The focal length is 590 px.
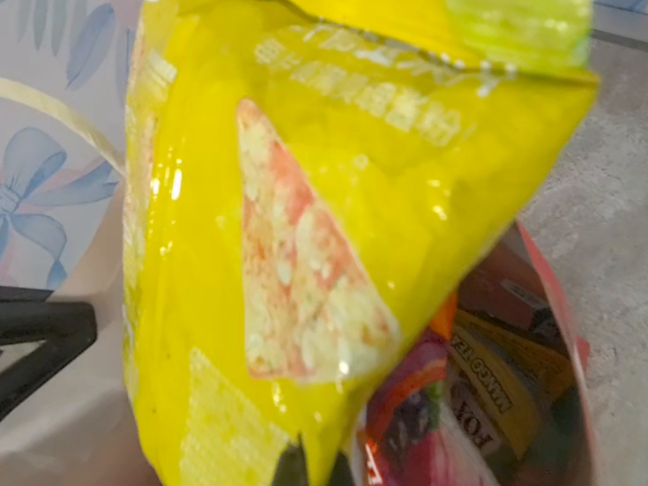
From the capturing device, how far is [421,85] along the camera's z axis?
0.08m

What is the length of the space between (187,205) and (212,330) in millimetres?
21

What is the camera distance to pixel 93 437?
24.8 cm

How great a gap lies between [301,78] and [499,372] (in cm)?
18.5

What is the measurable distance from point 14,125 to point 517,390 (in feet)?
1.65

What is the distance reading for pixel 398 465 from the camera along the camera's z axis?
5.45 inches

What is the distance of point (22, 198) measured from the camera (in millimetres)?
587

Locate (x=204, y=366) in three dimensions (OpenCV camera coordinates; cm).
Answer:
(-2.1, 1.9, 10.9)

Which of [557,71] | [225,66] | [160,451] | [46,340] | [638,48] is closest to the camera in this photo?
[557,71]

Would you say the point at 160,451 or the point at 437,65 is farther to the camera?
the point at 160,451

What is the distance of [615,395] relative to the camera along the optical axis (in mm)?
366

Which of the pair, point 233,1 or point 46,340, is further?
point 46,340

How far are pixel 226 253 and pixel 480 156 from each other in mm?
45

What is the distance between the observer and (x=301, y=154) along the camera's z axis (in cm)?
8.2

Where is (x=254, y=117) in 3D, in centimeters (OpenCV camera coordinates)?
(-1.1, -1.8, 8.9)

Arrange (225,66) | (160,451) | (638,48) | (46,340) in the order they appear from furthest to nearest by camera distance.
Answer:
1. (638,48)
2. (46,340)
3. (160,451)
4. (225,66)

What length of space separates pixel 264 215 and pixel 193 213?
2.1cm

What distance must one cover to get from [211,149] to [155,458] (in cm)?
6.7

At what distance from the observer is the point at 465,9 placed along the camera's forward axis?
75 mm

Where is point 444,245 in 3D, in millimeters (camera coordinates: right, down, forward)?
(15, 0, 75)

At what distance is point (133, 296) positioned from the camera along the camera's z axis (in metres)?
0.13

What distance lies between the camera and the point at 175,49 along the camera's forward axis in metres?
0.11
